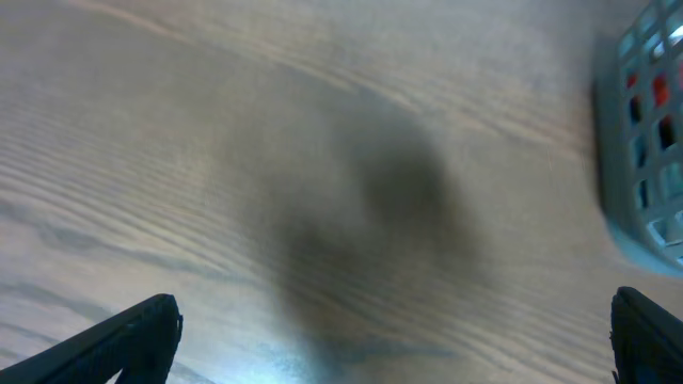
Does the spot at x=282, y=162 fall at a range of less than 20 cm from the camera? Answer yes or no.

No.

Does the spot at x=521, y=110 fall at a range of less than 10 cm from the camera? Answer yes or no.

No.

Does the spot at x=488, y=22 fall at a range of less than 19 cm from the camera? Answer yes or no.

No.

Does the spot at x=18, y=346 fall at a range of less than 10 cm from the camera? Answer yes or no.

No.

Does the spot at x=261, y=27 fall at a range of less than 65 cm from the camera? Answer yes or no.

Yes.

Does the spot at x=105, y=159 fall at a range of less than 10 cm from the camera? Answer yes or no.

No.

